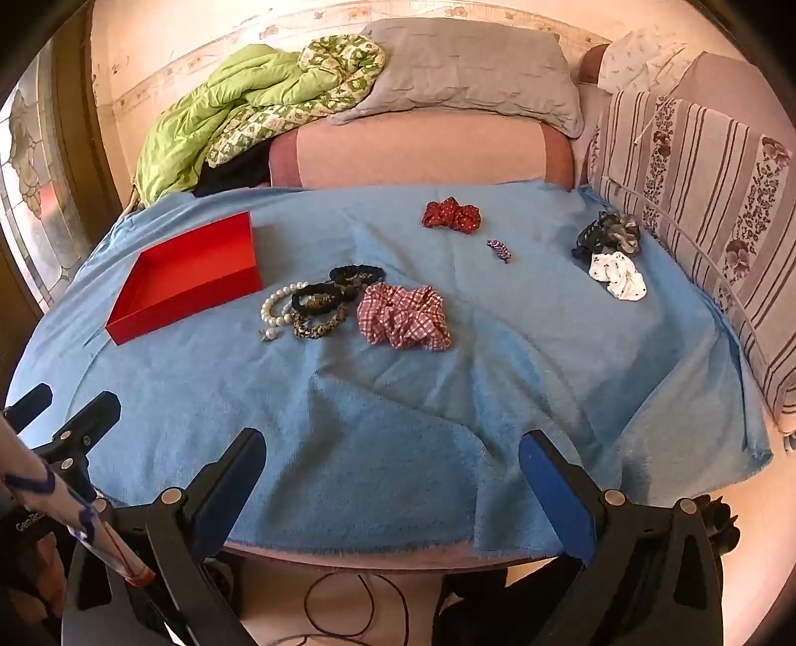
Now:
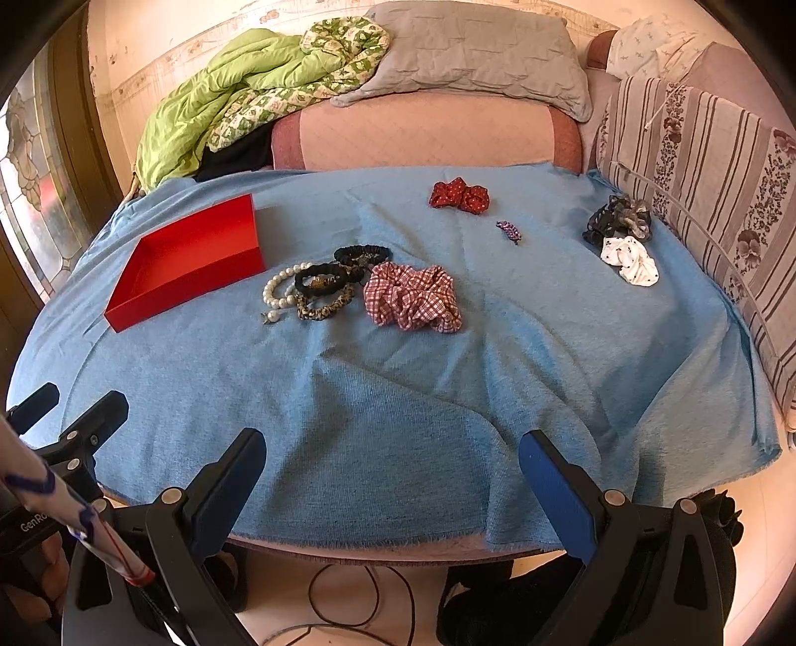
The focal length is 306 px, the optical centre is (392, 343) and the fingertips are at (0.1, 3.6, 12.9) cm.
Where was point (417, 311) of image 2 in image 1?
[407, 330]
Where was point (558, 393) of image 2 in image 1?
[543, 407]
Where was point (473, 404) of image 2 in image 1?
[461, 418]
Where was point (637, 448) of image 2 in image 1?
[620, 459]
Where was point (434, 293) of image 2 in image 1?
[424, 313]
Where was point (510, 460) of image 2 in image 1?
[496, 471]
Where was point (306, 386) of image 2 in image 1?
[302, 402]
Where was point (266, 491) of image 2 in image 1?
[264, 500]
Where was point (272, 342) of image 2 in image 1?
[270, 359]
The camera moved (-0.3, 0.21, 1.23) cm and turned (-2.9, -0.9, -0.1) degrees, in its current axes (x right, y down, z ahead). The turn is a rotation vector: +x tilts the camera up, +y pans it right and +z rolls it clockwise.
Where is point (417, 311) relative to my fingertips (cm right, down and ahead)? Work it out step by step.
In image 1: (407, 330)
Lens distortion: small
Corrected for the turn = (407, 330) rotated by (2.9, 0.9, 0.1) degrees = (412, 314)
Shift in x = 412 - 417 = -5 px, too small to triangulate
Depth ~ 24.7 cm
Right of the camera = (x - centre x) * depth / focal length = (417 - 392) * 24.7 / 306 = 2.0 cm
Down from the camera = (y - centre y) * depth / focal length = (311 - 343) * 24.7 / 306 = -2.6 cm
From the fingertips = (right, down, depth) - fingertips = (2.0, -2.6, 24.7) - (0.1, 3.6, 12.9) = (1.9, -6.2, 11.8) cm
Between the fingers? no
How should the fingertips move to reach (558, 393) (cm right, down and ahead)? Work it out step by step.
In image 1: (543, 407)
Lens distortion: too large to triangulate
Depth ~ 20.1 cm
Right of the camera ~ 12.3 cm
Down from the camera ~ 3.8 cm
From the fingertips = (right, down, depth) - fingertips = (12.3, 3.8, 20.1) - (0.1, 3.6, 12.9) = (12.2, 0.2, 7.2) cm
Between the fingers? no
